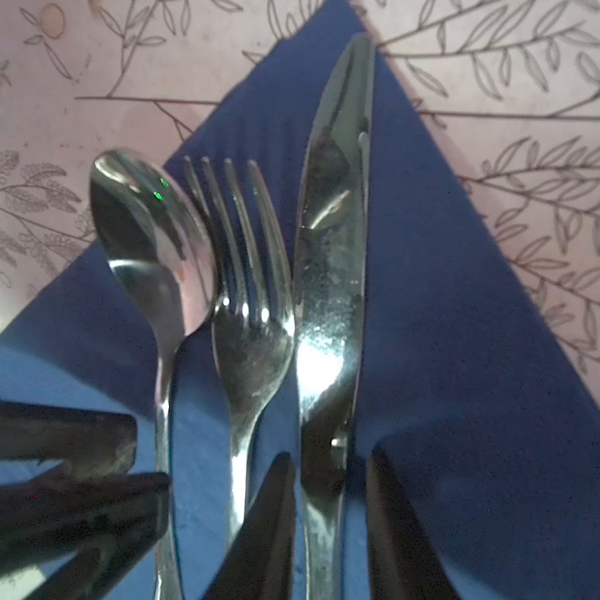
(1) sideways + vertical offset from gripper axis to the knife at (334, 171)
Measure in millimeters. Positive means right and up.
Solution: (2, 65)
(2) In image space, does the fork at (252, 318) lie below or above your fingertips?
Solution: above
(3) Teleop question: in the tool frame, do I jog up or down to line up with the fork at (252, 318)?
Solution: up
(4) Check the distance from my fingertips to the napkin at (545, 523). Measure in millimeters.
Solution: 48
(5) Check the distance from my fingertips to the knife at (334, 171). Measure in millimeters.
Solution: 67
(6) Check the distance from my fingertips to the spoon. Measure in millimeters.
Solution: 68
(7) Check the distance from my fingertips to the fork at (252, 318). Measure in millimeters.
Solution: 40
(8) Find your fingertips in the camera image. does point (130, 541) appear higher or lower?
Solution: lower
